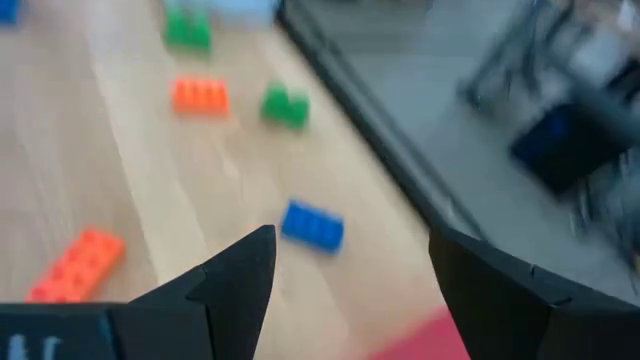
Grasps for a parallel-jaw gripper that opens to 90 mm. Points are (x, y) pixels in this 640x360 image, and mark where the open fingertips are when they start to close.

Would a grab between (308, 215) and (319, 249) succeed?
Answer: No

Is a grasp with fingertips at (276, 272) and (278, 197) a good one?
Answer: No

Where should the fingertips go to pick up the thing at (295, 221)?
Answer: [[304, 202], [324, 264]]

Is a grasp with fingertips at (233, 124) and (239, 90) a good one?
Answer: No

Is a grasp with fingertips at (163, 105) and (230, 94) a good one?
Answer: Yes

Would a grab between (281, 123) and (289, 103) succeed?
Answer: Yes

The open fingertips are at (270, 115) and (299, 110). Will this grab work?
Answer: No

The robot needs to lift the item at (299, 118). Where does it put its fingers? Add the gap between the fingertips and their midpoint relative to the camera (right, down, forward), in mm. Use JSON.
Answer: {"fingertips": [[254, 104], [314, 121]], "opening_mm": 83, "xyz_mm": [-49, -92, 433]}

